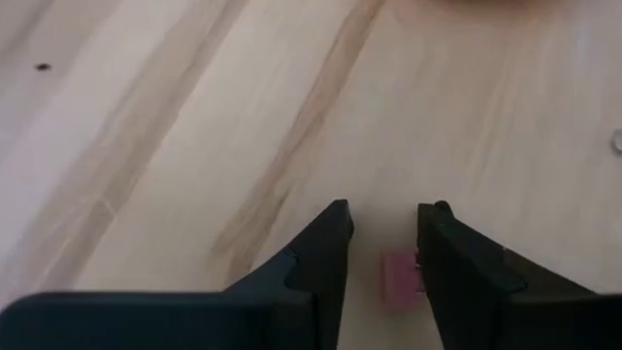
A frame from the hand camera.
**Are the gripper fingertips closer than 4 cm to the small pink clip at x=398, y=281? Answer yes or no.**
Yes.

